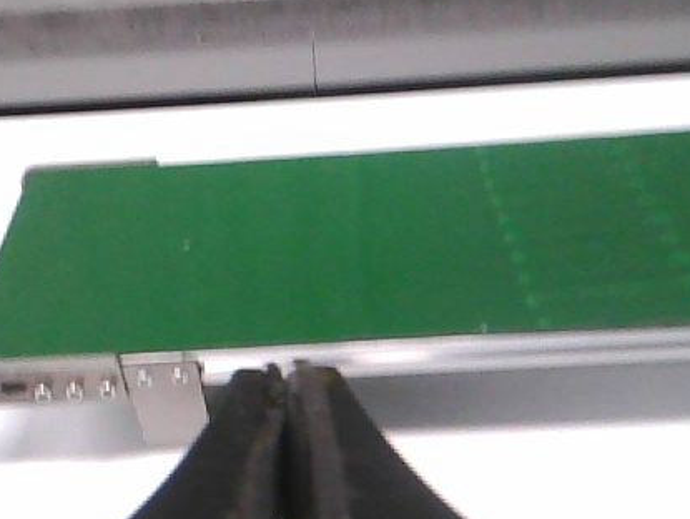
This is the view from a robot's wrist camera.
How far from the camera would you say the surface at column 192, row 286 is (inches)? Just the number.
14.8
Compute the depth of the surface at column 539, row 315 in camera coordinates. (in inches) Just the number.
14.1
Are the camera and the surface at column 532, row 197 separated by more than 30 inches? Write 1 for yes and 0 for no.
0
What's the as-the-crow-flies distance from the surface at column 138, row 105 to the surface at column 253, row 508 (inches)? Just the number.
22.5
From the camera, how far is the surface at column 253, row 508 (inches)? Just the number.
3.1
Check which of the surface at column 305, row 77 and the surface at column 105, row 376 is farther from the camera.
surface at column 305, row 77
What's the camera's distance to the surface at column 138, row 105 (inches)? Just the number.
24.1
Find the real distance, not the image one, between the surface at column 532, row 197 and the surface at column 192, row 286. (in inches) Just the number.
6.9
